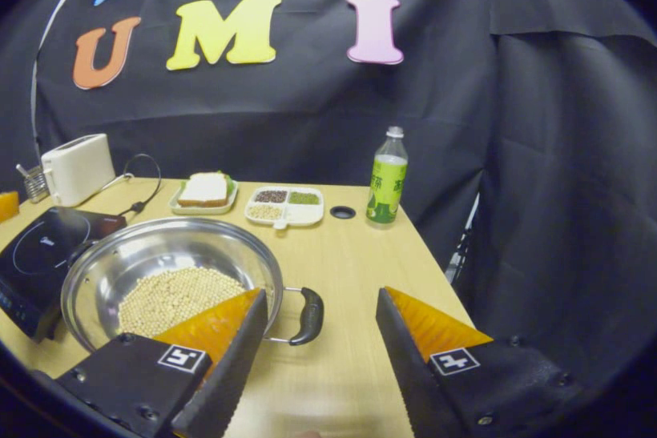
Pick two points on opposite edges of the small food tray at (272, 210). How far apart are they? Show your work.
Real size ~ 16.8 cm
Edges: (245, 207), (324, 207)
Apparent size = 324 - 245 = 79 px
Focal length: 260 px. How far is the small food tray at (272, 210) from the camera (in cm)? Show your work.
Distance from the camera = focal length * real size / apparent size = 260 * 16.8 / 79 = 55.3 cm
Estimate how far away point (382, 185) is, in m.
0.45
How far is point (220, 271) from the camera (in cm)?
32.2
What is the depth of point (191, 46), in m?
0.62
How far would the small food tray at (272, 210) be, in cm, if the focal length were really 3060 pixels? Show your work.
Distance from the camera = focal length * real size / apparent size = 3060 * 16.8 / 79 = 650.7 cm
